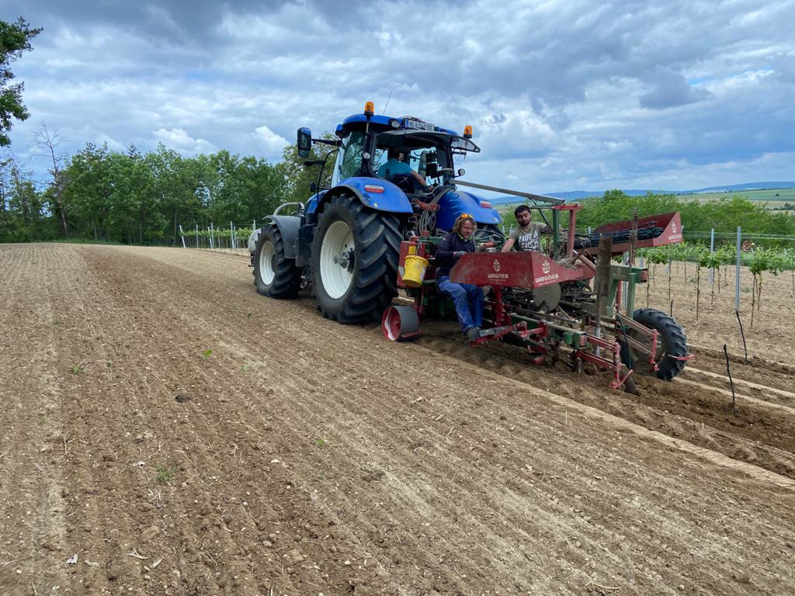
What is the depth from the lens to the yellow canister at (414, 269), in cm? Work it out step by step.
Edge pixels: (417, 255), (409, 287)
Actual span parallel to the image plane: about 33.2 cm
Span in pixels = sqrt((417 - 409)^2 + (287 - 255)^2) = 33 px
Focal length: about 540 px
Depth = focal length * actual span / span in pixels = 540 * 33.2 / 33 = 543.3 cm
